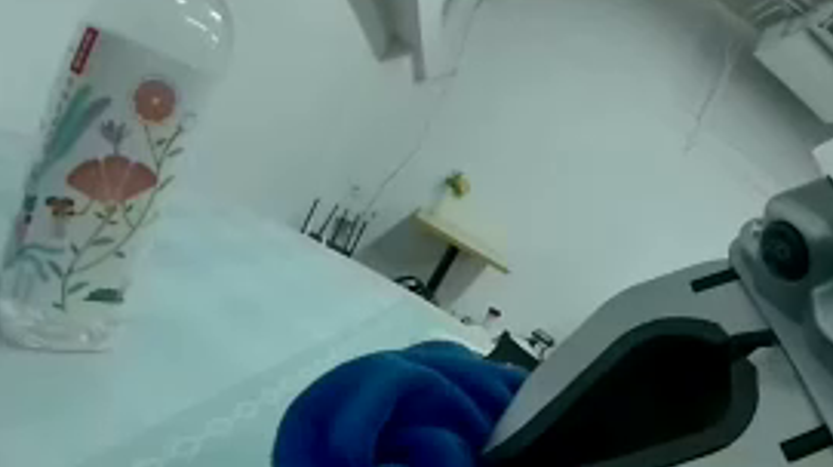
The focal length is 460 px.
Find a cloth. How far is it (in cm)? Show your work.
Location: (379, 443)
Endpoints: (274, 456), (493, 424)
Apparent span = √((493 − 274)² + (456 − 424)²) = 221 px
Actual span ≈ 7.0 cm
Distance = focal length × actual span / apparent span = 460 × 7.0 / 221 = 14.6 cm
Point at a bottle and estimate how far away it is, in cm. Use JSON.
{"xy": [146, 59], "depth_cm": 16.8}
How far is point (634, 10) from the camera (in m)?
2.726
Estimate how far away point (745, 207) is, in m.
3.002
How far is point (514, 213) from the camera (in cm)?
294.9
